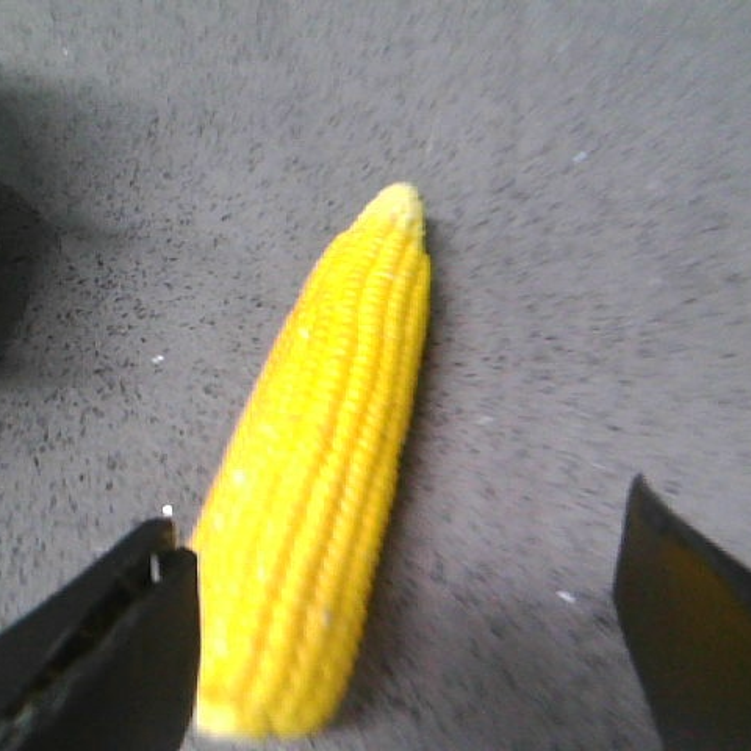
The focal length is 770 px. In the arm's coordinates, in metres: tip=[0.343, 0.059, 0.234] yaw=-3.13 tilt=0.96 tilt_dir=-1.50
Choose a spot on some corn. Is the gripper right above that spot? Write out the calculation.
Corn: pixel (287, 540)
Where the gripper would land: (446, 714)
Gap right in the picture ~ -0.037 m
Gap up in the picture ~ 0.034 m
Picture right, in the arm's axes = (cos(yaw), sin(yaw)) = (cos(-3.13), sin(-3.13)) = (-1.000, -0.012)
Picture up, in the arm's axes = (-sin(yaw), cos(yaw)) = (0.012, -1.000)
Move = gap right * picture right + gap up * picture up = -0.037 * (-1.000, -0.012) + 0.034 * (0.012, -1.000) = (0.037, -0.034) m
Goal = tip + move = (0.343, 0.059) + (0.037, -0.034) = (0.380, 0.025) m
Distance to move = sqrt(0.037**2 + (-0.034)**2) = 0.050 m
Lined up (within 0.02 m)? 0.050 >= 0.02, so no
